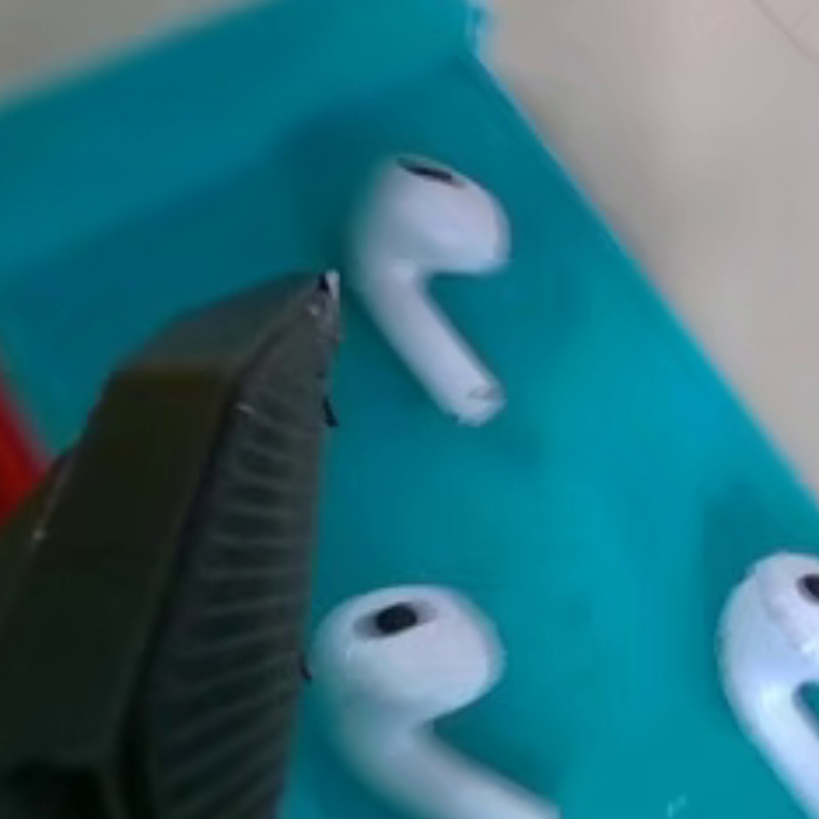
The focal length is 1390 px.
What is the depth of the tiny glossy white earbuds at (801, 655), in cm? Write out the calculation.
Real span ≈ 3.0 cm
Endpoints: (799, 554), (804, 806)
Span in the image = √((804 − 799)² + (806 − 554)²) = 252 px
Depth = focal length × real span / span in the image = 1390 × 3.0 / 252 = 16.5 cm
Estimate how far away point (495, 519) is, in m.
0.182
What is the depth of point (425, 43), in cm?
20.9
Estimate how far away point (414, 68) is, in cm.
21.1
